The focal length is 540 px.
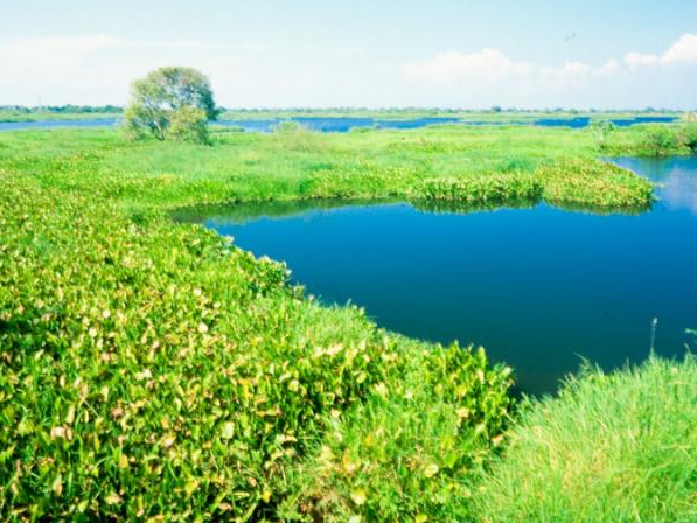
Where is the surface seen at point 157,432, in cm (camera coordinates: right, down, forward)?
(-171, 153, 466)

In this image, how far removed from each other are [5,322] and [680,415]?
7.19 m

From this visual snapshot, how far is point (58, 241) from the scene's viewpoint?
440 inches

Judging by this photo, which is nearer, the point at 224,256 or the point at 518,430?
the point at 518,430

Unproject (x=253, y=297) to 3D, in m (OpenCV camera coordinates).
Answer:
(-1.65, 0.62, 9.20)

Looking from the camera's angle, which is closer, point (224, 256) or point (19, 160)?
point (224, 256)

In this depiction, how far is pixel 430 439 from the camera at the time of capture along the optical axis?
193 inches

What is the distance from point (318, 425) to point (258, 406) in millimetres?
672

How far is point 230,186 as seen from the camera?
2355 cm

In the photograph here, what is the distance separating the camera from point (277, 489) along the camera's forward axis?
15.2 feet

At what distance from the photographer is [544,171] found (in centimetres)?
2893

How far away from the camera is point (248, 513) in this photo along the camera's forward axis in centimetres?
420

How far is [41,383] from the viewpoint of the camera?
5.37m

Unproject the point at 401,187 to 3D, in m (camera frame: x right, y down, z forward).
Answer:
(2.51, -3.63, 26.60)

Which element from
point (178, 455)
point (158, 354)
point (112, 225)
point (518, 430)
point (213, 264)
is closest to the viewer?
point (178, 455)

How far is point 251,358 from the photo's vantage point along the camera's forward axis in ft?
20.0

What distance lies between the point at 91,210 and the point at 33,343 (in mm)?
10144

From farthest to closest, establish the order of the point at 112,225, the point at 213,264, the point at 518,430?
the point at 112,225, the point at 213,264, the point at 518,430

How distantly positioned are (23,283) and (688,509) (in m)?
8.47

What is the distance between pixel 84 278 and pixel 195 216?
12.4 metres

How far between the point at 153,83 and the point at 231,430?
53.3 meters

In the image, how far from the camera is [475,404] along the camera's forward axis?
545 cm

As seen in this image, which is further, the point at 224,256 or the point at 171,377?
the point at 224,256
